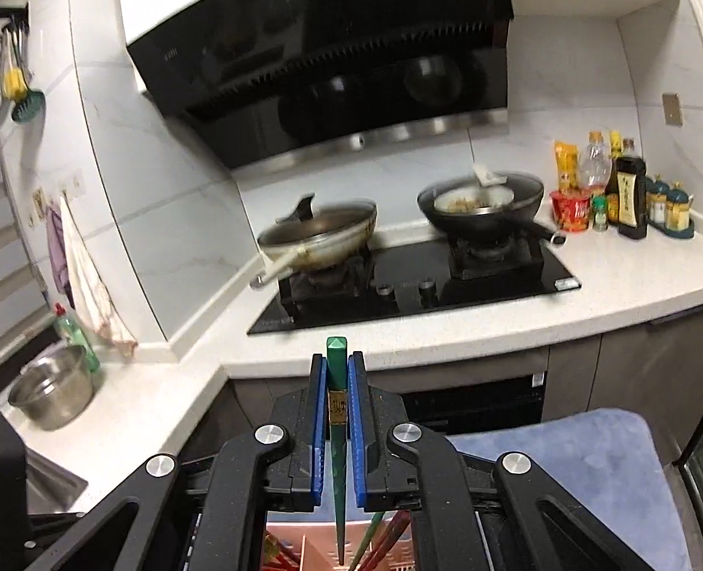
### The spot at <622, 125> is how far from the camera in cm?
I'd estimate 83.7 centimeters.

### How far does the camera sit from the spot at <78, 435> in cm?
About 54.6 centimeters from the camera.

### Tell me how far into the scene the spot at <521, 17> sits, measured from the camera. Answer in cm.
Approximately 76.4 centimeters.

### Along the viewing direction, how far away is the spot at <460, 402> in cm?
It's about 68.2 centimeters away.

